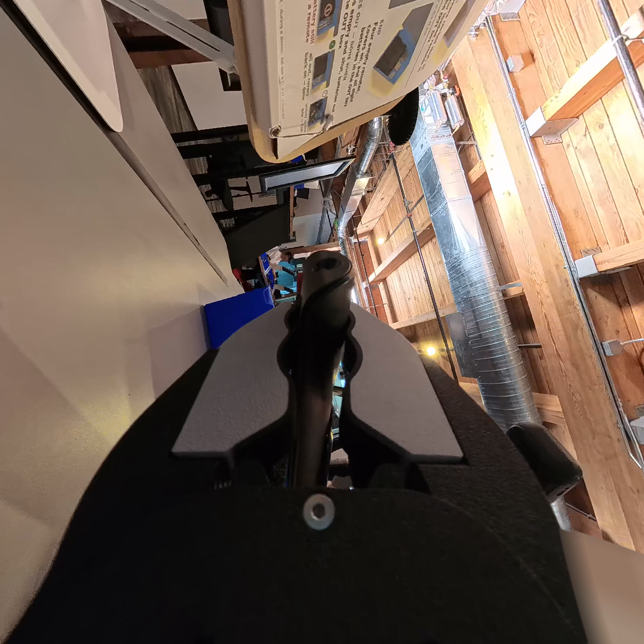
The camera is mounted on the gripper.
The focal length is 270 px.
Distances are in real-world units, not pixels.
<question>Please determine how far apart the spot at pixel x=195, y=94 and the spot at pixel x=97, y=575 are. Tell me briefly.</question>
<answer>About 6.05 metres apart.</answer>
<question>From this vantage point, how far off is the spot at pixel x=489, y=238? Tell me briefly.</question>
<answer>3.29 metres, roughly.</answer>
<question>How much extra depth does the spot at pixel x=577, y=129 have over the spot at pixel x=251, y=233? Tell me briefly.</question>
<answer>Estimated 0.80 metres.</answer>
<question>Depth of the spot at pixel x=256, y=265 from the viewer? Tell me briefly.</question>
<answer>It's roughly 4.71 metres from the lens.</answer>
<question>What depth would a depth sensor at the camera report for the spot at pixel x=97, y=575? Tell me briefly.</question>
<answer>Its depth is about 0.04 metres.</answer>
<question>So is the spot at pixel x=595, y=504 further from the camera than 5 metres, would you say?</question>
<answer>No</answer>
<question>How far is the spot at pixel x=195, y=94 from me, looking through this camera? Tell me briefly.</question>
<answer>Close to 4.37 metres.</answer>
